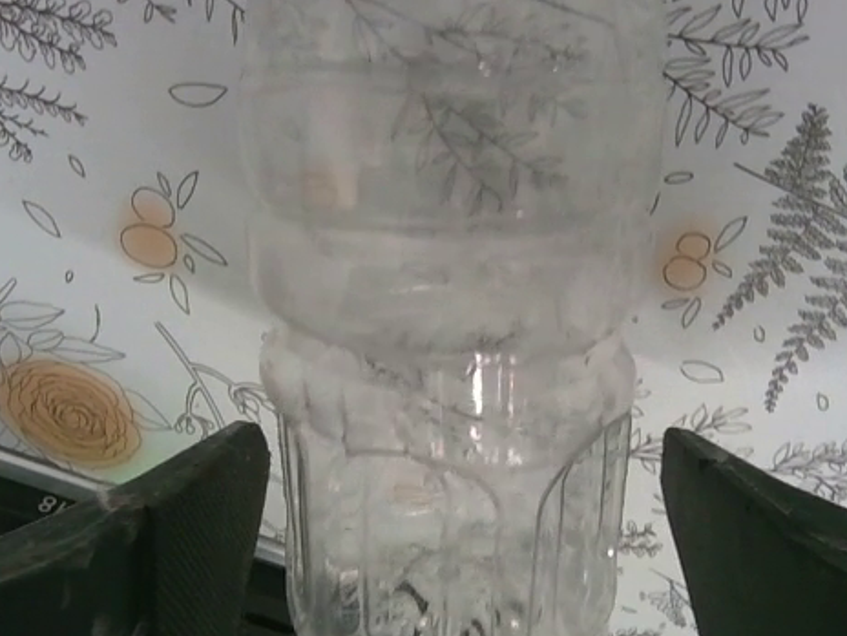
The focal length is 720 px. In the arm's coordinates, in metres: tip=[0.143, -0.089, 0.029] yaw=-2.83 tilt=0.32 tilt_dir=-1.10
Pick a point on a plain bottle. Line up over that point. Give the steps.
Plain bottle: at (453, 238)
Going straight down, the gripper lands at: (468, 368)
Gap right in the picture ≈ -0.002 m
Gap up in the picture ≈ 0.040 m
Picture right, in the arm's axes = (cos(yaw), sin(yaw)) = (cos(-2.83), sin(-2.83)) = (-0.952, -0.307)
Picture up, in the arm's axes = (-sin(yaw), cos(yaw)) = (0.307, -0.952)
Move = gap right × picture right + gap up × picture up = -0.002 × (-0.952, -0.307) + 0.040 × (0.307, -0.952) = (0.014, -0.037) m
Goal = tip + move = (0.143, -0.089) + (0.014, -0.037) = (0.157, -0.126) m
Length of the move = √(0.014² + (-0.037)²) = 0.040 m
Lined up to begin with (within 0.02 m)? 0.040 ≥ 0.02, so no
